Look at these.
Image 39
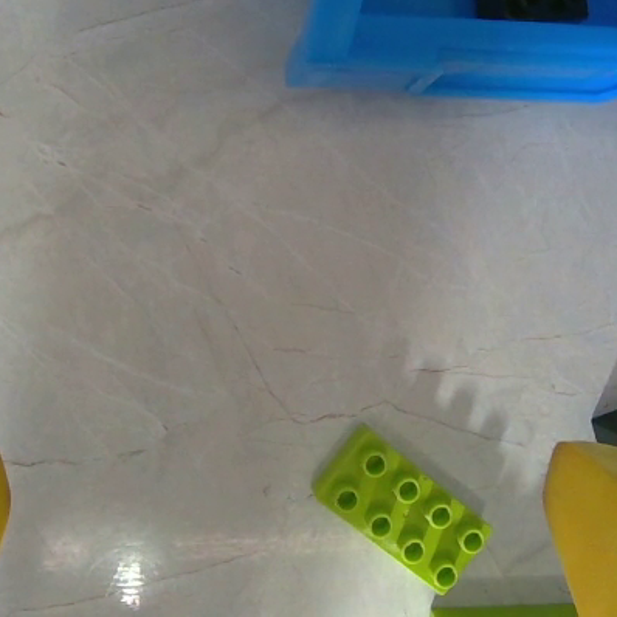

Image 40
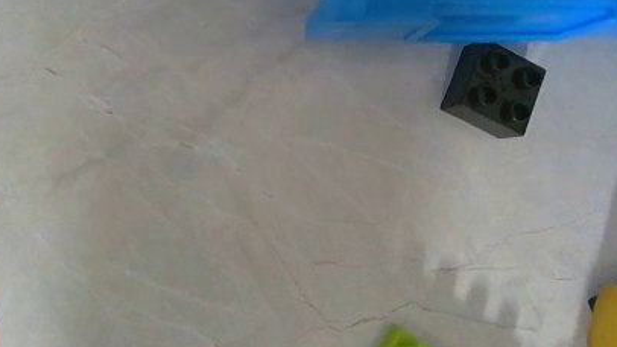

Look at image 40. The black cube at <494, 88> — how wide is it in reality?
Best guess: 0.036 meters.
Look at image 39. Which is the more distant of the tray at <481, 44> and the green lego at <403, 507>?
The more distant is the green lego.
